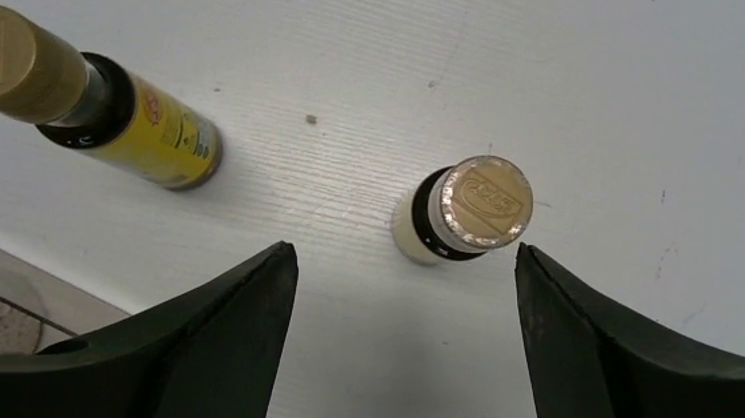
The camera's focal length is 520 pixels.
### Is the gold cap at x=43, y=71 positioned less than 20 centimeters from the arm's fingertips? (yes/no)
Yes.

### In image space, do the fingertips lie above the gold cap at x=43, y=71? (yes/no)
No.

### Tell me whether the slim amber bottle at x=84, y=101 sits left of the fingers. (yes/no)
Yes.

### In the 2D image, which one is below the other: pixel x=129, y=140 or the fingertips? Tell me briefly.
In the 2D image, the fingertips are below pixel x=129, y=140.

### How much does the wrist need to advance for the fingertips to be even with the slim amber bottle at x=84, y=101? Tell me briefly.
Approximately 5.0 centimeters.

